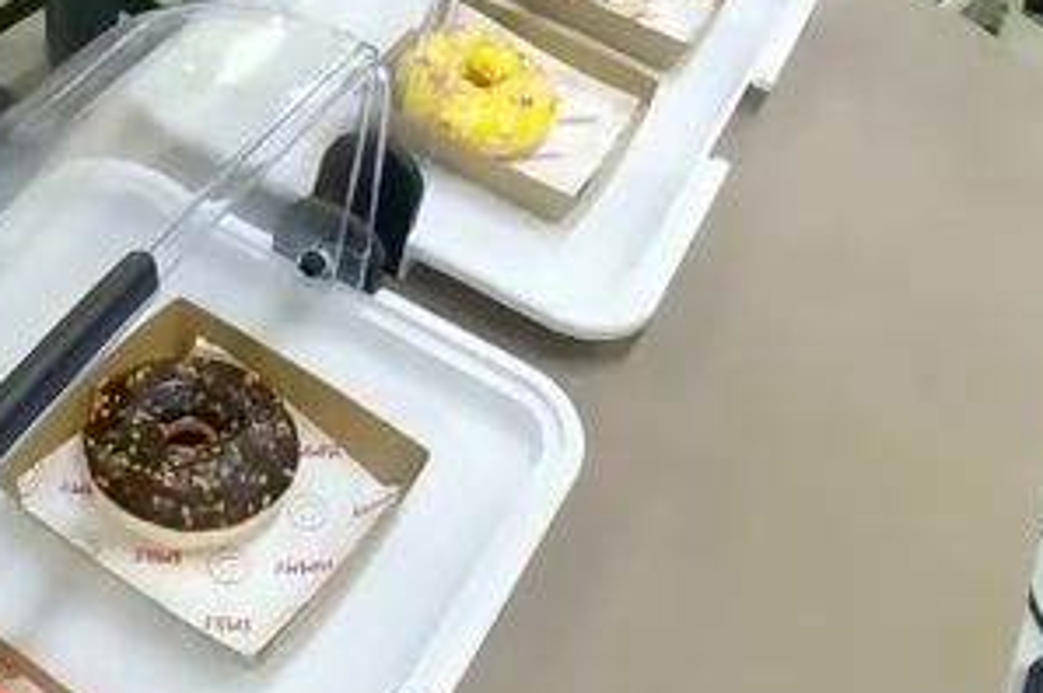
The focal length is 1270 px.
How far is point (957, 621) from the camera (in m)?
0.605
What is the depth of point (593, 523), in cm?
59.1
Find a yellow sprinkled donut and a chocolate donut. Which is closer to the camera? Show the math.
Yellow sprinkled donut: pixel (470, 85), depth: about 68.1 cm
Chocolate donut: pixel (190, 442), depth: about 55.9 cm
Comparison: 55.9 < 68.1
Answer: chocolate donut
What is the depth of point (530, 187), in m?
0.664
